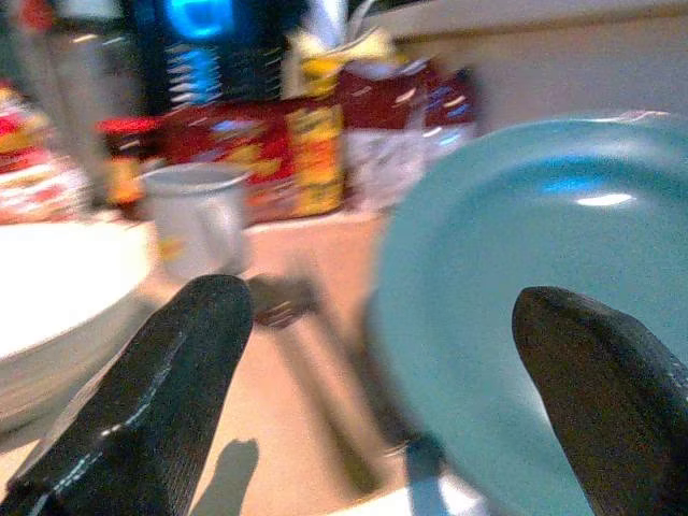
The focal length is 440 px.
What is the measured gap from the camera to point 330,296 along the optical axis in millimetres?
324

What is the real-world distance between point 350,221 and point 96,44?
0.32 meters

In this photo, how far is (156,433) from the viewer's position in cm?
6.1

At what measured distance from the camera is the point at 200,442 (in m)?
0.07

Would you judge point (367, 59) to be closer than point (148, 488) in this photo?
No

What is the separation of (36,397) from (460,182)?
22.8 cm

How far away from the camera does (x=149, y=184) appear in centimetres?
31.6

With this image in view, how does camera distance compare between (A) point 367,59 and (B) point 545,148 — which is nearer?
(B) point 545,148

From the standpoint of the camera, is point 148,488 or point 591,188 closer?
point 148,488

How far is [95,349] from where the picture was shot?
0.20m

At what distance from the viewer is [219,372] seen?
0.08 metres

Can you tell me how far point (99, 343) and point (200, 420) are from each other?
0.15 m

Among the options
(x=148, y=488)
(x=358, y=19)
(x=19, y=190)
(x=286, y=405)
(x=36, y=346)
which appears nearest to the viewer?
(x=148, y=488)

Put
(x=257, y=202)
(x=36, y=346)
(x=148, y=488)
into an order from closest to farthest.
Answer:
(x=148, y=488) → (x=36, y=346) → (x=257, y=202)

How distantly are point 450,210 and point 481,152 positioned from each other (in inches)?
1.62

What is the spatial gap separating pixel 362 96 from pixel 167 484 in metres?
0.45

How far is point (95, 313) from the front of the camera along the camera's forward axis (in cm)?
17.9

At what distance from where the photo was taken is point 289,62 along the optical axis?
0.59m

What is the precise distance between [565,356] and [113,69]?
0.53m

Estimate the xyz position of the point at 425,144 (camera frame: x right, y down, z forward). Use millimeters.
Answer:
(88, -129, 490)

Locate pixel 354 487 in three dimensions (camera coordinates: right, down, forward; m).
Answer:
(0.003, 0.094, 0.180)

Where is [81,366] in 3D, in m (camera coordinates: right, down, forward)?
(-0.119, 0.048, 0.195)

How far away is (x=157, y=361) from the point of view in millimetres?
64
